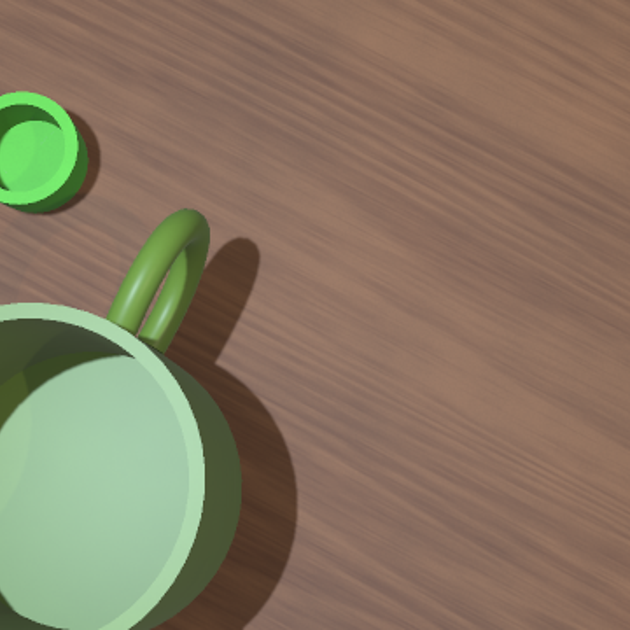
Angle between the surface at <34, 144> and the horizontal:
0 deg
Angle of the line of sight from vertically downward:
9 deg
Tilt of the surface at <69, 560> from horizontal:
0 deg
